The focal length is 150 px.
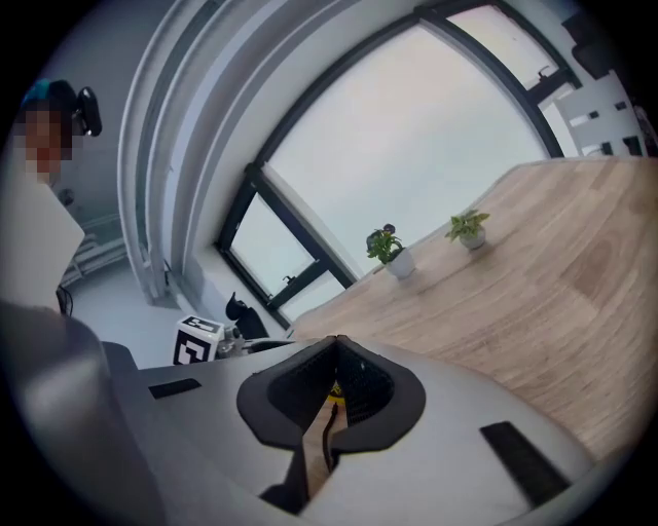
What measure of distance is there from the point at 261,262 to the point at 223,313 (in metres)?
0.743

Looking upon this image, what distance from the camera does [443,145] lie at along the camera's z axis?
25.17 inches

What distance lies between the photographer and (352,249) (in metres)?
1.058

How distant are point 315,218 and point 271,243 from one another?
44.7 centimetres

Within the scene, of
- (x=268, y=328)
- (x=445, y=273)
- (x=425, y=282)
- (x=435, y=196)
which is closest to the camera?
(x=445, y=273)

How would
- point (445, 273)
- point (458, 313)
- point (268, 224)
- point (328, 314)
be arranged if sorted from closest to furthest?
point (458, 313) < point (445, 273) < point (328, 314) < point (268, 224)

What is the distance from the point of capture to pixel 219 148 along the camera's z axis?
66.9cm

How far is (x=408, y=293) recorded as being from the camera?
0.352 metres

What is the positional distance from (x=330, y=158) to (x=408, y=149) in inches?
18.32

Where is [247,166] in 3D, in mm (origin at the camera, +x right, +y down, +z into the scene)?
(-656, -697, 926)

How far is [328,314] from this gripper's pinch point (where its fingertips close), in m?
0.539

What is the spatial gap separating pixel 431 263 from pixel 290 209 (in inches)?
35.35

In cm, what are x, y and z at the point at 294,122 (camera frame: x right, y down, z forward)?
(-28.7, -93.3, 80.3)

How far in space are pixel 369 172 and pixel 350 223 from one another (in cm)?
33.9

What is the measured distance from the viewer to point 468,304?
0.198m

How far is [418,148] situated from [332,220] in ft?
2.246

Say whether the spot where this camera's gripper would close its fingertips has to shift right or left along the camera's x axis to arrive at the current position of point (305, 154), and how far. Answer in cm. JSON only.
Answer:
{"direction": "left", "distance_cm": 20.2}

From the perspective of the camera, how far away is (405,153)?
727mm

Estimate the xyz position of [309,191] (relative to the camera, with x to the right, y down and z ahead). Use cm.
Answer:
(-18.7, -48.1, 98.0)

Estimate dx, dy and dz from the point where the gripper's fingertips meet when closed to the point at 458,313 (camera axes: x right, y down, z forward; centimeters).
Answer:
(19.5, 2.7, 9.5)

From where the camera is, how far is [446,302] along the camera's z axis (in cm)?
23.8

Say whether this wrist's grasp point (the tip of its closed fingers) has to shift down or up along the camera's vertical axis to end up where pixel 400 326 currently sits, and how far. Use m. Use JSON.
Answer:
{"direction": "down", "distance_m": 0.072}

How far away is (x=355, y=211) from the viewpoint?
94.8 cm

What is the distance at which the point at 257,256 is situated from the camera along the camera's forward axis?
1.326 meters

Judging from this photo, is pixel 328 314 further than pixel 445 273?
Yes

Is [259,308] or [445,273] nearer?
[445,273]

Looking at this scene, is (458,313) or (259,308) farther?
(259,308)
